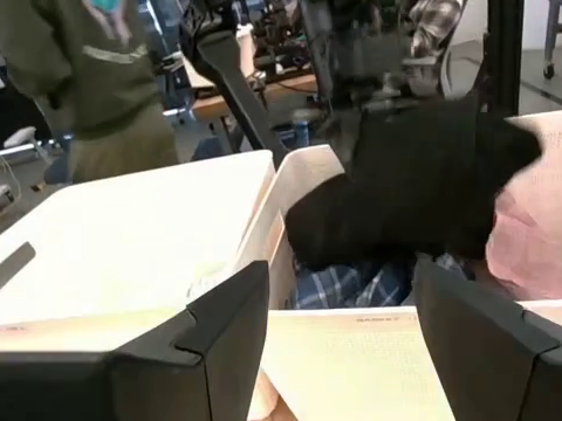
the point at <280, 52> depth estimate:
190 cm
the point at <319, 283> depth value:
39 cm
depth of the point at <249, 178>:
58 cm
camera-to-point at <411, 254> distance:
39 cm
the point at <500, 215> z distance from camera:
46 cm
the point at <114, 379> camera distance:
4 cm
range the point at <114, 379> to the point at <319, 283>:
36 cm
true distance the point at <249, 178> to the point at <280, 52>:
151 cm
